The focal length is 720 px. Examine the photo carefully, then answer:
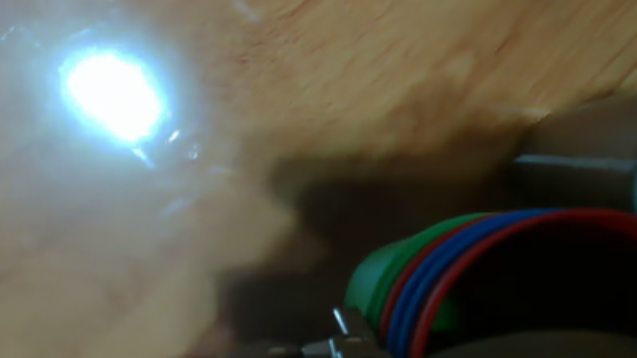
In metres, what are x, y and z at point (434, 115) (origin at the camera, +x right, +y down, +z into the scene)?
(0.061, -0.033, 0.387)

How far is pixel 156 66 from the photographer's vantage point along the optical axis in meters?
0.358

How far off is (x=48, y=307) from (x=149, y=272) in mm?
53

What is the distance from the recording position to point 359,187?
0.383 metres

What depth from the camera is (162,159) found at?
36.2cm

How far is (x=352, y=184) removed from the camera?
382 millimetres

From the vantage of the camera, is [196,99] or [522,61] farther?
[522,61]

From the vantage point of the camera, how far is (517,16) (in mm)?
391

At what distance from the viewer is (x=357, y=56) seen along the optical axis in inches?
14.83

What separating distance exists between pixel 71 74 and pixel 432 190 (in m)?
0.196

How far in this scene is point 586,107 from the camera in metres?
0.351

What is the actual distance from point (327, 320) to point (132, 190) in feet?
0.401

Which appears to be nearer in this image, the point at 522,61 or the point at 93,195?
the point at 93,195

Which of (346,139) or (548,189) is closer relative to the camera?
(548,189)

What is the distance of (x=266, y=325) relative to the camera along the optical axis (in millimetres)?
379

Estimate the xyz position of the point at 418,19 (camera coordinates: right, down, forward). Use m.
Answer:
(0.052, -0.083, 0.381)

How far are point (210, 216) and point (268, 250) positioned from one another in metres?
0.035

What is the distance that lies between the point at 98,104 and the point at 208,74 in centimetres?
5.8

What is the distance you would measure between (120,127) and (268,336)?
0.435ft

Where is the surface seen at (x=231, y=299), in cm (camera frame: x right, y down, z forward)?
(-4.5, 6.3, 37.5)

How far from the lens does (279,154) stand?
0.373m
